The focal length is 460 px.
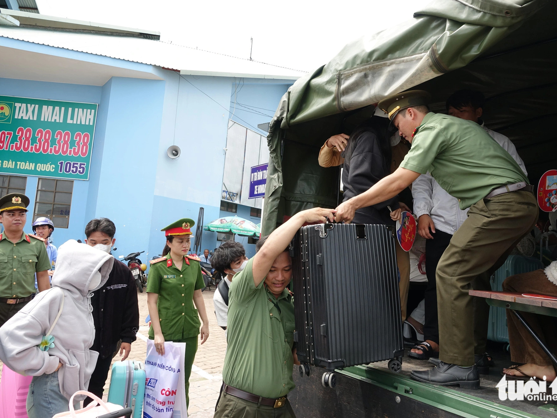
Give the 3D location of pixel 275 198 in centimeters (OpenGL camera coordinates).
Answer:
(-2, 9, -393)

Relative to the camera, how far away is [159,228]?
51.7 ft

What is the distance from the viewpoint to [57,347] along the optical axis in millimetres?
2882

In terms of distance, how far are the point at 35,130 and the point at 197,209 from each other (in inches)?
235

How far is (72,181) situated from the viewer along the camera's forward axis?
1560cm

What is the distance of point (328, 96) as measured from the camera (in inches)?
127

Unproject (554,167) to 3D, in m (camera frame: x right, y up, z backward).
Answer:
(2.82, 0.43, -4.62)

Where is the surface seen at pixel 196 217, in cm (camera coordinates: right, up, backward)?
(-303, -31, -1702)

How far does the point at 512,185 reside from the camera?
8.32ft

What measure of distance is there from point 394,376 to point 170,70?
14982 mm

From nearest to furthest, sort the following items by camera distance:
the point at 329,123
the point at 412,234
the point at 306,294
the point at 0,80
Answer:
the point at 306,294, the point at 412,234, the point at 329,123, the point at 0,80

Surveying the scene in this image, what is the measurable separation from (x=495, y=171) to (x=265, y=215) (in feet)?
6.53

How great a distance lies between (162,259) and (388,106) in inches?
107

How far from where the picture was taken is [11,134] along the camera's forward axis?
15.5m

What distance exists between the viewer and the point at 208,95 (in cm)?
1705

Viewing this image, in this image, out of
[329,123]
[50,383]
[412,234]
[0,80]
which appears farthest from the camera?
[0,80]

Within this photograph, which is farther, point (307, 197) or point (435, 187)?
point (307, 197)

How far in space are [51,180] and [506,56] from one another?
1545 centimetres

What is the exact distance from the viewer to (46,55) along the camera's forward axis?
46.0 ft

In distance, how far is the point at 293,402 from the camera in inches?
126

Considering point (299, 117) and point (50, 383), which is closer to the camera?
point (50, 383)

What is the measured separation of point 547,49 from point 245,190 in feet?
54.4

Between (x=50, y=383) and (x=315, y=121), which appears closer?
(x=50, y=383)
